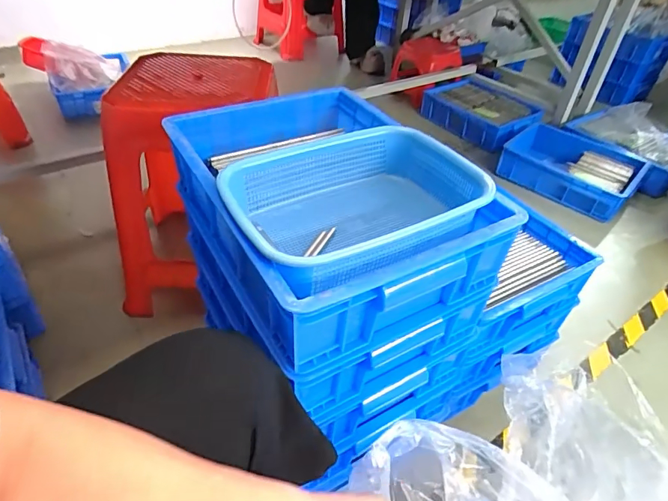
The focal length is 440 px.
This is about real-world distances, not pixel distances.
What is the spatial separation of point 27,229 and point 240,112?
100.5 cm

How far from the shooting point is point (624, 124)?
1.660 meters

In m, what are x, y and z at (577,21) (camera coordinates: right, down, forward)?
(1.249, -1.176, 2.279)

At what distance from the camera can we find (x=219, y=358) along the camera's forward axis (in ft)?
1.274

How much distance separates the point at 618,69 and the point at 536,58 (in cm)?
48.9

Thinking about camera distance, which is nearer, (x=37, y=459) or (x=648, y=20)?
(x=37, y=459)

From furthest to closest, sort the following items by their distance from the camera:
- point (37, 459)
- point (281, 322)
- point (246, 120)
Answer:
point (246, 120) → point (281, 322) → point (37, 459)

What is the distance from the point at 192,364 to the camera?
0.381 metres

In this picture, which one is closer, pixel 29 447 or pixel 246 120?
pixel 29 447

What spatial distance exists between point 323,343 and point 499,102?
1.771 metres

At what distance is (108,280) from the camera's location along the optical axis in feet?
3.978

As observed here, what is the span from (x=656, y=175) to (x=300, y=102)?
136.2cm

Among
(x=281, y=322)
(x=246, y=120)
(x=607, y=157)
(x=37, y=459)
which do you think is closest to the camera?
(x=37, y=459)

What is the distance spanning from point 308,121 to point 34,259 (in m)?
0.942

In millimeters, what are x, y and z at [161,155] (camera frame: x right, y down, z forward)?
(-400, -219, 1027)

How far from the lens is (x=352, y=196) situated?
1.979ft

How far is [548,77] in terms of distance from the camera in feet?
7.973

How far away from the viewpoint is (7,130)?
1.425m

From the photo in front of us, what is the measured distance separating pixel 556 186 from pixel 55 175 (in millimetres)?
1523

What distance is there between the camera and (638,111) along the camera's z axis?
1.675m

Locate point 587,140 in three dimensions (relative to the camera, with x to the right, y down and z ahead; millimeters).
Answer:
(926, -401, 1621)

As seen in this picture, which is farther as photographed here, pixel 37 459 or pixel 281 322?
pixel 281 322

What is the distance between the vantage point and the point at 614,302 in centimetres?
111.0
